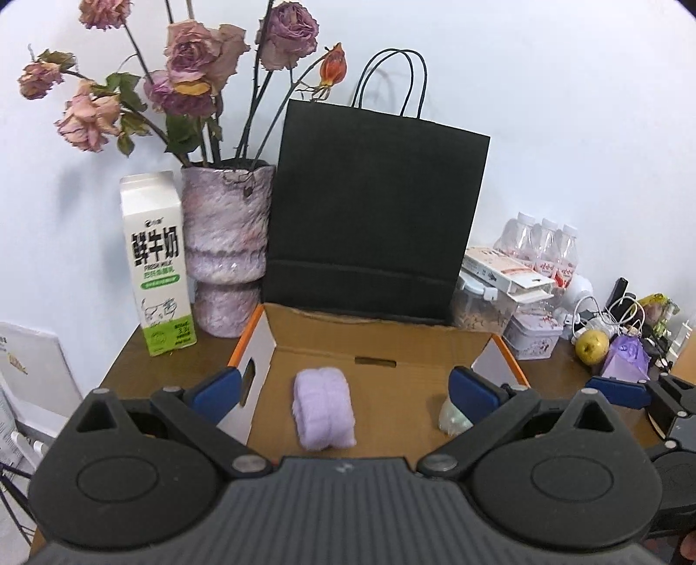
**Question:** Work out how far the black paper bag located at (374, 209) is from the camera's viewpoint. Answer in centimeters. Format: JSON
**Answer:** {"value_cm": 38.6}

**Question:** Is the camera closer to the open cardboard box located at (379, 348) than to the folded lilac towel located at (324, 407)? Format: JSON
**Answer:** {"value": false}

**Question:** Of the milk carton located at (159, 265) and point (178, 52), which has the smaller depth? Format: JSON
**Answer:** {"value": "point (178, 52)"}

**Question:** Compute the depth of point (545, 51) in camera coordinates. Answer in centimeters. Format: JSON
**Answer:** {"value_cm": 37.0}

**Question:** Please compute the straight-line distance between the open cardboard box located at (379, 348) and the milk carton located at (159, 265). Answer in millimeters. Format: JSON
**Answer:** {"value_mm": 304}

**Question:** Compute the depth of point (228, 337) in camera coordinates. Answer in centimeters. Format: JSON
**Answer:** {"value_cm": 44.3}

